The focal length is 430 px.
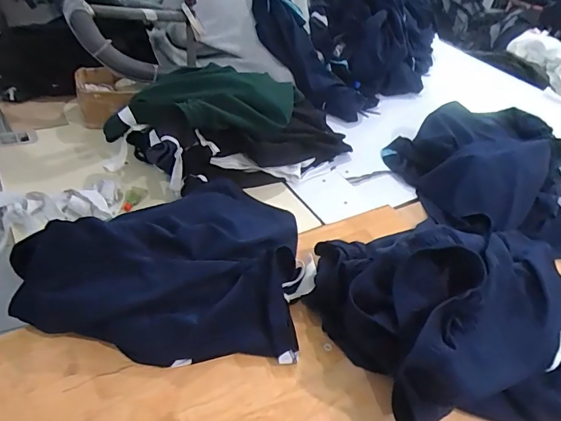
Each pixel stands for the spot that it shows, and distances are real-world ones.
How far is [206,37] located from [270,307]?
0.786 meters

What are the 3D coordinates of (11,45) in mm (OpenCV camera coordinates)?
(-660, -405, 1044)

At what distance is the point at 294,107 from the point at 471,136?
0.435 m

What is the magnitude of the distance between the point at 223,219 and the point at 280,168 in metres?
0.232

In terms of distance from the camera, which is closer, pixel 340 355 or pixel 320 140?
pixel 340 355

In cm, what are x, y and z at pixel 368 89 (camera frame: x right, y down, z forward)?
(28.2, -38.9, 136.6)

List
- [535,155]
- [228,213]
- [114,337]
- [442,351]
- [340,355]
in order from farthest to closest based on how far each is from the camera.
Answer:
[535,155], [228,213], [340,355], [114,337], [442,351]

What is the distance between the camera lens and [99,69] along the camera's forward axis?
3.147 ft

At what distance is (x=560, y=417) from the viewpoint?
585mm

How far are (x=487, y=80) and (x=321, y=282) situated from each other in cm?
138.2

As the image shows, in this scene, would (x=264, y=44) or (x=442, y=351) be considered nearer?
(x=442, y=351)

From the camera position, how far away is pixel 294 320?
26.35 inches

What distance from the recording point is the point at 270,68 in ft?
3.707

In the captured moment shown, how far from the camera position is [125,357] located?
0.578m

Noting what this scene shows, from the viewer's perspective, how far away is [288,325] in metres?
0.628

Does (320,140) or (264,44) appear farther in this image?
(264,44)

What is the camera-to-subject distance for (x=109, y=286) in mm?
592

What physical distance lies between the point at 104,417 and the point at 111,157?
540 millimetres

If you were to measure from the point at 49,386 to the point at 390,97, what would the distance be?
1238mm

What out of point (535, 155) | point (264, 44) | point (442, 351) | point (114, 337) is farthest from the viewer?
point (264, 44)

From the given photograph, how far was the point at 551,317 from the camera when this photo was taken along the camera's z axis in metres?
0.661

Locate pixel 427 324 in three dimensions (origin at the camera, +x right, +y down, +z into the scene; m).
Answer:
(0.173, 0.135, 0.502)

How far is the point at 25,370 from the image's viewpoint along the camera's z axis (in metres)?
0.541
